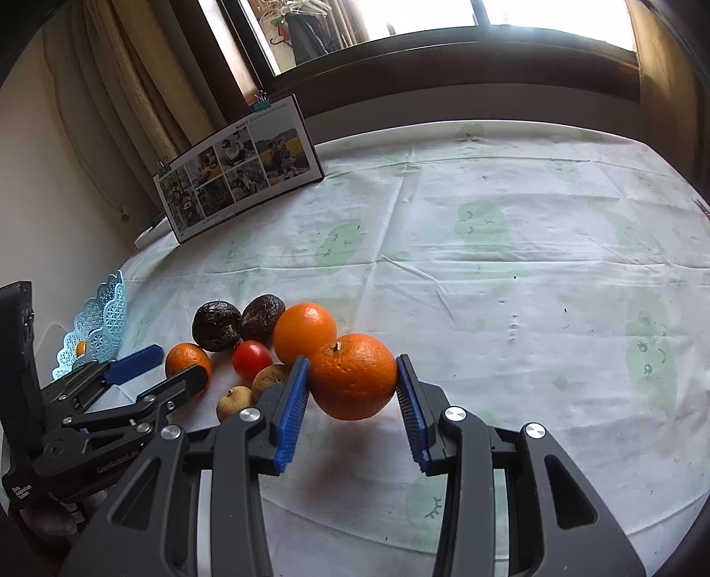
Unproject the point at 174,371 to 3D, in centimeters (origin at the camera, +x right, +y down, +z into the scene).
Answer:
(-12.3, 5.4, 15.2)

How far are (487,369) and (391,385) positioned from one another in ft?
0.18

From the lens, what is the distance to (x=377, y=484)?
10.3 centimetres

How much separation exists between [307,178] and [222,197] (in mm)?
145

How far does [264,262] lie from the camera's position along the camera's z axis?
26.1 cm

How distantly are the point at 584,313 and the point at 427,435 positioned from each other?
0.13m

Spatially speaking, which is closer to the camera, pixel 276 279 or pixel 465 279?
pixel 465 279

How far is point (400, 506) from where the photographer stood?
0.09 m

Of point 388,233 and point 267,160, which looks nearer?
point 388,233

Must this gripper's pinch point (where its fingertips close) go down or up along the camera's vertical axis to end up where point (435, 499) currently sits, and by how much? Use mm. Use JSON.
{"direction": "down", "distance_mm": 54}

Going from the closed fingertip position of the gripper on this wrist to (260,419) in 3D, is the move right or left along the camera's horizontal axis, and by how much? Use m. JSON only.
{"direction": "left", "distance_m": 0.029}

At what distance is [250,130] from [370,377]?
15.61 inches

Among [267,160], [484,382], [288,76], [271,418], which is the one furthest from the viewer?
[288,76]

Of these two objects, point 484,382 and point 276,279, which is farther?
point 276,279

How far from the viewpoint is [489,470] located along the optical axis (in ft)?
0.17

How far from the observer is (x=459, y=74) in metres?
0.46

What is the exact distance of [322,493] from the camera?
106 millimetres

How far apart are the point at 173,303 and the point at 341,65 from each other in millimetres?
768

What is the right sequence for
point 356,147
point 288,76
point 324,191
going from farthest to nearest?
point 288,76 → point 356,147 → point 324,191

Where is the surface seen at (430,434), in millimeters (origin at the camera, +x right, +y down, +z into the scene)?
(22, 41, 69)

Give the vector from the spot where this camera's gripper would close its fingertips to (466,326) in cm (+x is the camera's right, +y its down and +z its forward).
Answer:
(6.3, -1.7, 1.5)

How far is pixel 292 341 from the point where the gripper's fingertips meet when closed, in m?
0.04

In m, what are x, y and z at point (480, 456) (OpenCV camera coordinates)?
(0.033, 0.042, 0.055)

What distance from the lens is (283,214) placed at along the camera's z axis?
1.069 ft

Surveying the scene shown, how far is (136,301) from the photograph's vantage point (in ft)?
1.11

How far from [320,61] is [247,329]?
83.9cm

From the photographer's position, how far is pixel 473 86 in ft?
1.52
